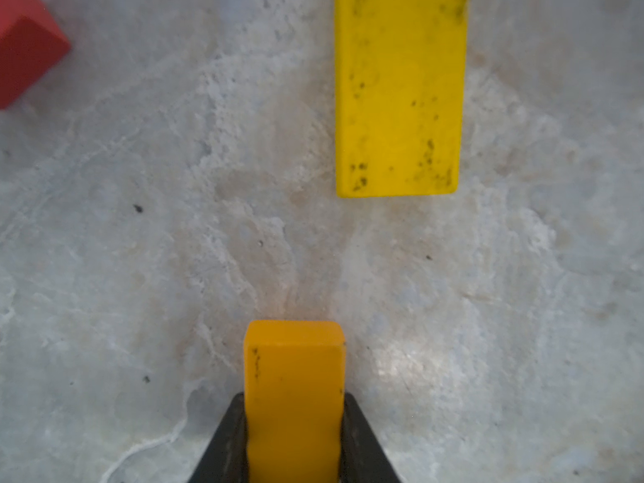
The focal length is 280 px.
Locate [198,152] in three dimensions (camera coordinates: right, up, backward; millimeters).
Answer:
(-38, 25, -81)

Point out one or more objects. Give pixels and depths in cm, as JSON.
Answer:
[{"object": "yellow block", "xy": [400, 93], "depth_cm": 6.9}, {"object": "orange-yellow block", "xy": [294, 363], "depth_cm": 7.8}]

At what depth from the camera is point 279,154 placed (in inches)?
3.28

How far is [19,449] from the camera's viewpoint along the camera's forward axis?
0.301 ft

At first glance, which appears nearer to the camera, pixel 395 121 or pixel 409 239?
pixel 395 121

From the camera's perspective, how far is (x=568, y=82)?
8.7cm

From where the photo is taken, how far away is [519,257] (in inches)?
3.71

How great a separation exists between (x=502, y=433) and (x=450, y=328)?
0.142 ft

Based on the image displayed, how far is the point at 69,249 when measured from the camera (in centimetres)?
8.2

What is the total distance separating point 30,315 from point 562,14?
183mm

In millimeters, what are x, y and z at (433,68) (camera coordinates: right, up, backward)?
(26, 38, -69)

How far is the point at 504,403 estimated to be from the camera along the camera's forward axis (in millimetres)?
103

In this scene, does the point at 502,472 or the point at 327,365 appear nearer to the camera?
the point at 327,365

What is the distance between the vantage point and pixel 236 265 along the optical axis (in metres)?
0.09

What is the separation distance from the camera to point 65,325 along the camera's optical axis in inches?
3.38

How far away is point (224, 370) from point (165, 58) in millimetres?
93
